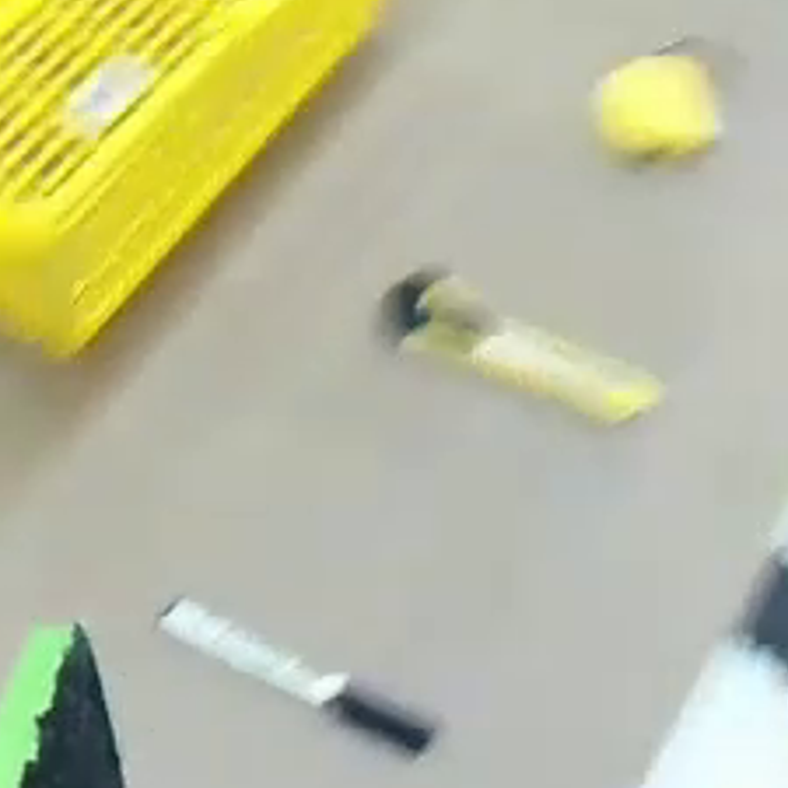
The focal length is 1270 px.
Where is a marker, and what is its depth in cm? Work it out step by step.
Position in the image: (299, 677)
Endpoints: (163, 610), (432, 745)
Size in the image = √((432 − 163)² + (745 − 610)²) = 301 px
Real size ≈ 14.0 cm
Depth = focal length × real size ÷ size in the image = 1270 × 14.0 ÷ 301 = 59.1 cm
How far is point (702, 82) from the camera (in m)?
0.76
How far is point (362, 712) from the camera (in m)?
0.55
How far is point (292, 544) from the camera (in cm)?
59.6
